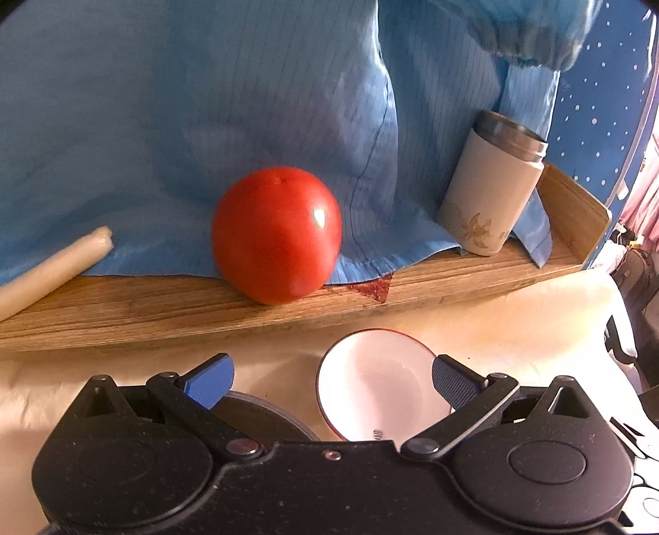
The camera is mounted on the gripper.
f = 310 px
Comparing point <174, 330> with point <311, 24>, the nearer to the camera is point <311, 24>.
Depth comparison of point <315, 228> and point <384, 459>: the farther is point <315, 228>.
Looking through the camera, point <446, 315> is about 24.3 cm away.
